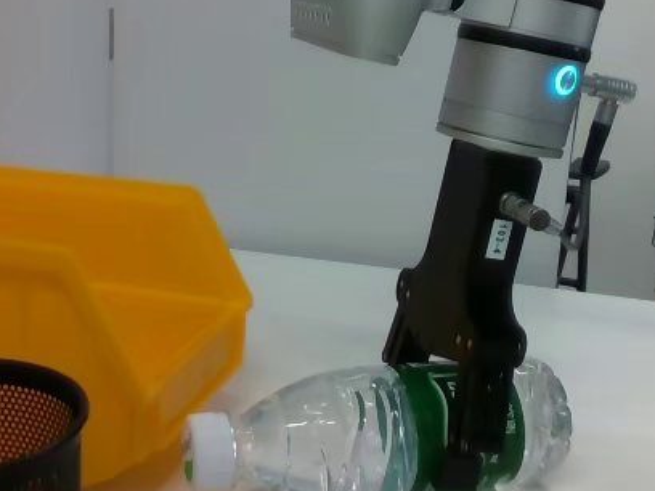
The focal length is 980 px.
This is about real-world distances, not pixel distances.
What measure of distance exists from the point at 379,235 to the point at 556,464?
390 mm

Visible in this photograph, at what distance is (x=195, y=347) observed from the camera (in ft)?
1.50

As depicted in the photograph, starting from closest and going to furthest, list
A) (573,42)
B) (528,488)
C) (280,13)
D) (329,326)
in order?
(573,42), (528,488), (329,326), (280,13)

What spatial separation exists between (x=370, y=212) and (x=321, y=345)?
225 mm

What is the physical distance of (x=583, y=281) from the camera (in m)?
2.28

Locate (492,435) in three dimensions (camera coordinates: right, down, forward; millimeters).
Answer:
(70, 81, 423)

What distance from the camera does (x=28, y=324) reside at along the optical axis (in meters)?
0.41

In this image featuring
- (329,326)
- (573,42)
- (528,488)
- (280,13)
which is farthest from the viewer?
(280,13)

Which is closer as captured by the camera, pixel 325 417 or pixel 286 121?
pixel 325 417

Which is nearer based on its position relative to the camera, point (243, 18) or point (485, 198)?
point (485, 198)

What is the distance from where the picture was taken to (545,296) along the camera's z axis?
768 mm

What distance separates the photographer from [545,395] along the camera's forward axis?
0.47 meters

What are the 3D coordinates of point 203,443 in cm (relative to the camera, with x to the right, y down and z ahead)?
(-5.2, 8.2, 40.9)

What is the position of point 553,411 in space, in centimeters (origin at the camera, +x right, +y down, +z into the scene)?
(10.5, 7.8, 46.6)

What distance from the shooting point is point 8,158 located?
0.69 metres

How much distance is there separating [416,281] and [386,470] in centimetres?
8.5

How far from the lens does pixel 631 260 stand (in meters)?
2.74

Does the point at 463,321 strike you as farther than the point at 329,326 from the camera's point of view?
No

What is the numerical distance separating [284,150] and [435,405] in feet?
1.44

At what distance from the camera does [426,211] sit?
2.720ft

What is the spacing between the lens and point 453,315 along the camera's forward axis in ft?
1.39

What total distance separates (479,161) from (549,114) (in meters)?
0.03

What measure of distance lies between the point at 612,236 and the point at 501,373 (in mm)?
2431
